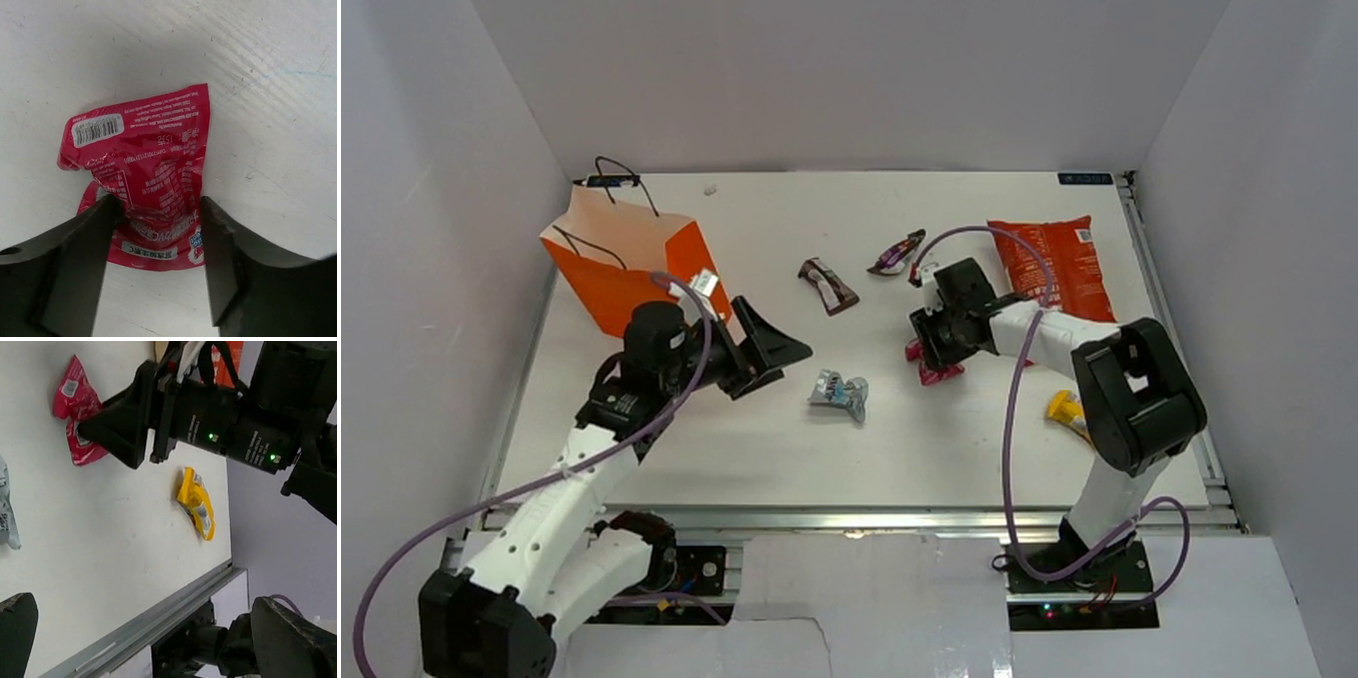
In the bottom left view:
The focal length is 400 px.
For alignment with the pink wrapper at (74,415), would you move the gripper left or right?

Left.

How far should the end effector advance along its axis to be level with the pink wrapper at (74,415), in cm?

Close to 27.9 cm.

